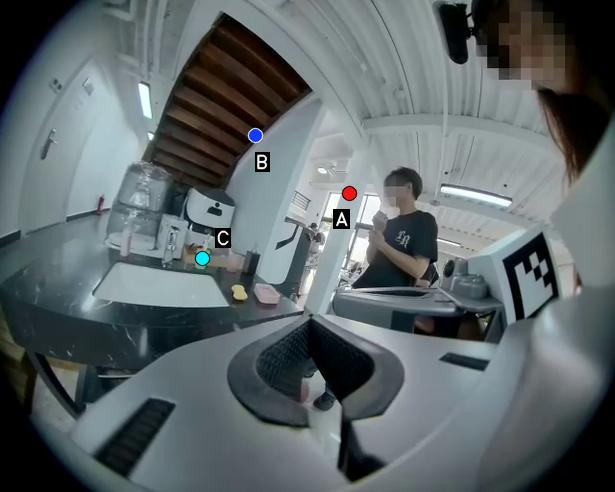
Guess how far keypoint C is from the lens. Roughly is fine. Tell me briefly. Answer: Close to 0.6 meters.
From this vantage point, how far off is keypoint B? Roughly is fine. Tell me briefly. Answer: Around 1.6 meters.
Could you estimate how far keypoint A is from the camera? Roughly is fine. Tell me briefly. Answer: Its depth is about 1.8 meters.
